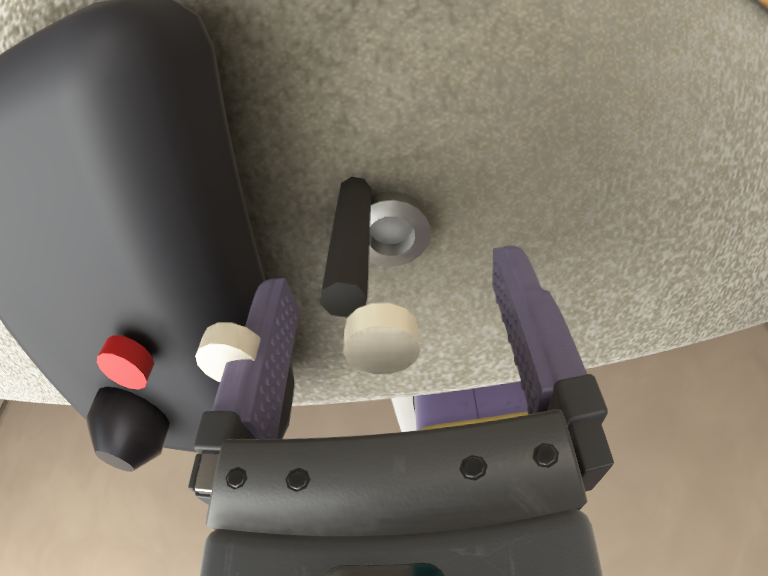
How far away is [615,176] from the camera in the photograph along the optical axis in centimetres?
15.1

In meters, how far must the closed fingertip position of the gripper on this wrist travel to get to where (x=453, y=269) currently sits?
0.066

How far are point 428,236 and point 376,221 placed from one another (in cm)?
2.4

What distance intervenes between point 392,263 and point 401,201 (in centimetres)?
3.1

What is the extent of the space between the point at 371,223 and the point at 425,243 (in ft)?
0.084

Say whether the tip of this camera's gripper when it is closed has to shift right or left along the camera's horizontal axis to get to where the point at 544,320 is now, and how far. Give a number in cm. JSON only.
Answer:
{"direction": "right", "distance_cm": 3.9}

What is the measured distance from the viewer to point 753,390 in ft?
3.567

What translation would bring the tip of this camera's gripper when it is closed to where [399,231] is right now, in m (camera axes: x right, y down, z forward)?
(0.005, -0.023, 0.041)

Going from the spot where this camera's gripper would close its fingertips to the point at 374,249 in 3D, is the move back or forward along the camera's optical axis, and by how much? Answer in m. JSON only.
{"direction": "forward", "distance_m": 0.038}

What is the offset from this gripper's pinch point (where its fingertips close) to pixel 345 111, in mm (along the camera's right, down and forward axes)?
(-17, -65, 6)

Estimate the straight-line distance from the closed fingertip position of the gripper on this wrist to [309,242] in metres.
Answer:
0.062

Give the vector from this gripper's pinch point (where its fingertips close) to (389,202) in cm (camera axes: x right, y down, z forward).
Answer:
(0.0, -3.2, 2.3)

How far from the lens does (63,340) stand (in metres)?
0.119

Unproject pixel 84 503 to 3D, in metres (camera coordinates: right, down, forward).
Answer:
(-1.399, 1.007, 1.228)

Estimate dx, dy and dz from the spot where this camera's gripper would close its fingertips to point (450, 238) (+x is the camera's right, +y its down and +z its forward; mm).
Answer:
(28, -20, 45)

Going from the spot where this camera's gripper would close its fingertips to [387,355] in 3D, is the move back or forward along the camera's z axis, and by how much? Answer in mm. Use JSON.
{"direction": "back", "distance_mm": 30}

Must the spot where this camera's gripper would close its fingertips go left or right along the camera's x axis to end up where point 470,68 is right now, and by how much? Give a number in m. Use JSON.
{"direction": "right", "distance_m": 0.030}

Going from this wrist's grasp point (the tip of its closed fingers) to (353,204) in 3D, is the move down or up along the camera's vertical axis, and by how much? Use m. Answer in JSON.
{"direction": "up", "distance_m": 0.028}

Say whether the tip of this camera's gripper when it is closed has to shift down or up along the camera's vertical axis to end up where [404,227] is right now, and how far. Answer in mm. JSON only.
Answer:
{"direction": "up", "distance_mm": 24}

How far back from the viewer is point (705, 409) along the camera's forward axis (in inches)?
44.06
